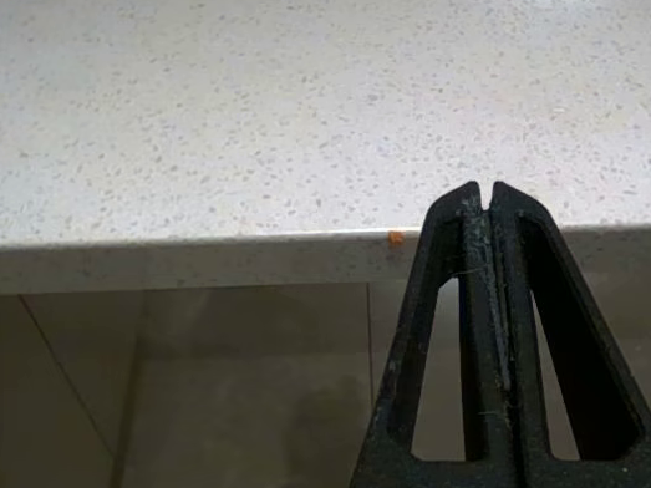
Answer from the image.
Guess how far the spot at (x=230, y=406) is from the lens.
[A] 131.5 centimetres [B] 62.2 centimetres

[A]

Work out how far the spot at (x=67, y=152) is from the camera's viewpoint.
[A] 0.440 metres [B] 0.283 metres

[A]

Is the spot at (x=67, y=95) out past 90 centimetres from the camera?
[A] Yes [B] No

[B]

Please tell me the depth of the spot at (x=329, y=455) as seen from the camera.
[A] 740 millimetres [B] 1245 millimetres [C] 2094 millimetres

[B]

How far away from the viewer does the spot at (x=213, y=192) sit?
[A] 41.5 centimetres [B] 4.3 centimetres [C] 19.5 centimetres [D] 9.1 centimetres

[A]

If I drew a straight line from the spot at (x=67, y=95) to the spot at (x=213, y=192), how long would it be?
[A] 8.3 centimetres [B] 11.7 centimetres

[B]

